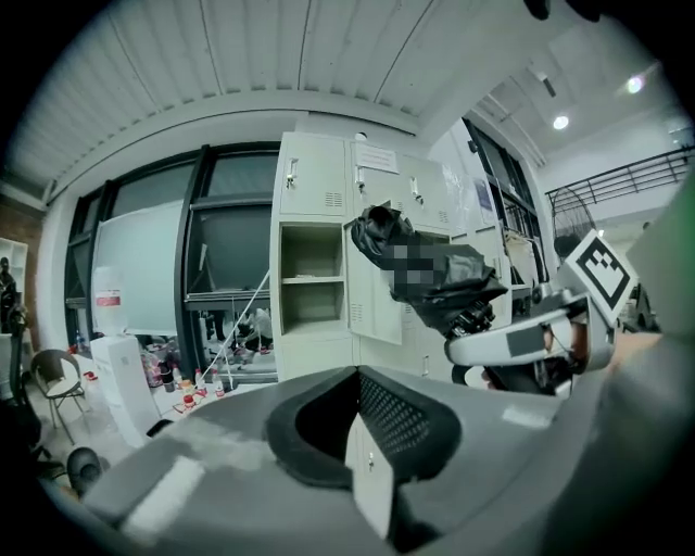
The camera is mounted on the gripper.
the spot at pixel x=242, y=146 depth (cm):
117.0
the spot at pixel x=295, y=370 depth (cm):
52.5
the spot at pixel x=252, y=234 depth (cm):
121.4
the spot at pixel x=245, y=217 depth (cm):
120.2
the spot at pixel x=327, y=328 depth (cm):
64.5
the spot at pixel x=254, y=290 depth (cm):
118.9
